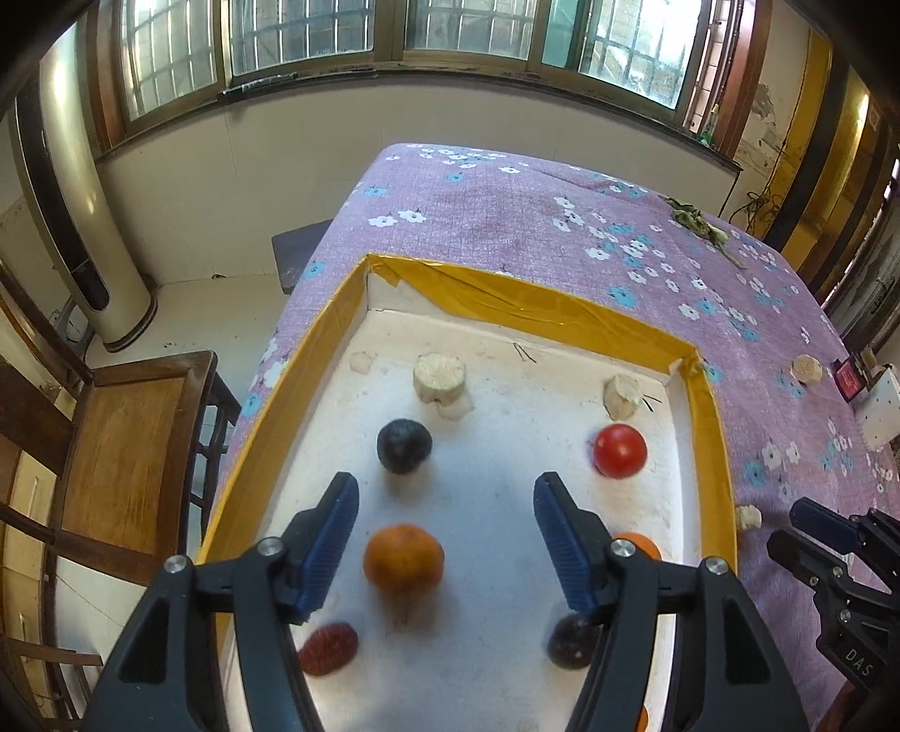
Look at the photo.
- which way does the red date need to move to get to the red tomato @ <619, 451>? left or right?
- Right
- If the robot picked up the red tomato @ <619, 451>, would it need to carry it left or right to reach the dark plum?
- Left
- In this wrist-camera image, is the red date farther from the camera than the shallow yellow-rimmed tray @ <315, 361> or closer to it?
- Closer
- Tell me whether the red tomato @ <619, 451> has to head closer to the camera or farther from the camera to reach the red date.
- Closer
- Taking the shallow yellow-rimmed tray @ <315, 361> as the reference point, is the red tomato @ <619, 451> to the right or to the left in the picture?
- Right
- Which way, closer to the camera or farther from it, must the dark plum be carried to arrive at the red date?
- Closer
- To get the red tomato @ <619, 451> to the red date, which way does it have to go in the frame: down or up?
- Down
- Given a maximum jaw aperture of 4.9 cm, is the dark plum too wide to be grasped between the jaws? Yes or no?
- No
